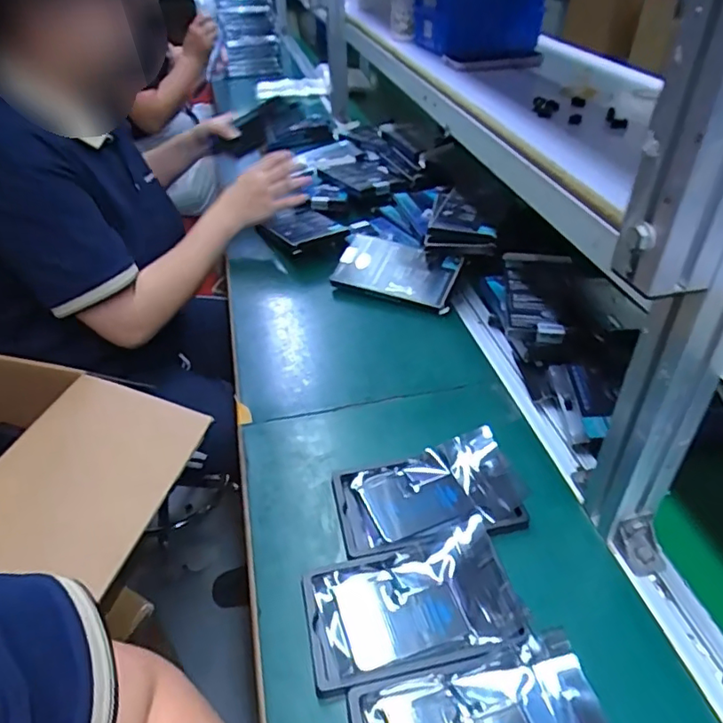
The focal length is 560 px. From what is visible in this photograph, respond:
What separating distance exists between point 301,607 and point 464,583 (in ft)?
0.42

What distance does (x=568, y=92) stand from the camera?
0.72 metres

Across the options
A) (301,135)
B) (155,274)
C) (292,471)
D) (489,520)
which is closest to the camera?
(489,520)

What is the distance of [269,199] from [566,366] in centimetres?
51.1

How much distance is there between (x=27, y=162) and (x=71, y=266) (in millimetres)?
131

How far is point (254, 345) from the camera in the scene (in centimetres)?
70.4

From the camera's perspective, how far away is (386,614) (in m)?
0.44

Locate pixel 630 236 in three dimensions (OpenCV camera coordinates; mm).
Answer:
(154, -72, 319)

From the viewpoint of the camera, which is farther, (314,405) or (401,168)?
(401,168)

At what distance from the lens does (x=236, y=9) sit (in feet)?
5.24

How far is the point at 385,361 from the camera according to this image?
0.67 meters

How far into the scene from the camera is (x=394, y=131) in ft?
3.74

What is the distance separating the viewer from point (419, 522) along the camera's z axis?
1.622 ft

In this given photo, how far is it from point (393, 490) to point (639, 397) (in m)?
0.23

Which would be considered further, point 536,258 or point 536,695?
point 536,258

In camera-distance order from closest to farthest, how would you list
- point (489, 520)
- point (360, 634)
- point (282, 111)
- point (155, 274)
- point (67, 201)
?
point (360, 634), point (489, 520), point (67, 201), point (155, 274), point (282, 111)

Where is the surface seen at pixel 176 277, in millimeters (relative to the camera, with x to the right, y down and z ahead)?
(-258, -117, 774)

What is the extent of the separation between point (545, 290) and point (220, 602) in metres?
0.96

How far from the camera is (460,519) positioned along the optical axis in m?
0.49

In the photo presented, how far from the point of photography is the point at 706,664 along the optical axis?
41.2 cm

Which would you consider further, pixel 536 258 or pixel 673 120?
pixel 536 258

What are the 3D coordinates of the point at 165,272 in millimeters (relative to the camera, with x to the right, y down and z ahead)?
(-272, -124, 770)

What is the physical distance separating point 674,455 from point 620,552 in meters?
0.10
